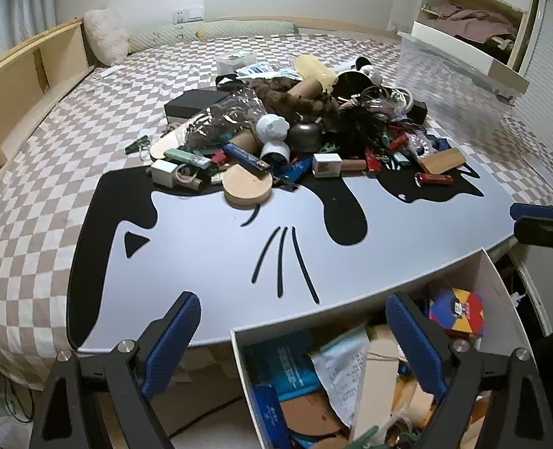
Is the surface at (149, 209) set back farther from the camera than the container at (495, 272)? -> yes
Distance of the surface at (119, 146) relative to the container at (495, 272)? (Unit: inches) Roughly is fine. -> Estimated: 26 in.
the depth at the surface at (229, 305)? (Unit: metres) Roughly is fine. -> Its depth is about 0.23 m.
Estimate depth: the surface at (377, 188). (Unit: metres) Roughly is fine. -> 0.35 m, roughly.
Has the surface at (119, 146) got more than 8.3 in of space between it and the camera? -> yes
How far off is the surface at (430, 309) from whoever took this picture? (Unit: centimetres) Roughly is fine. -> Somewhere near 22 cm.
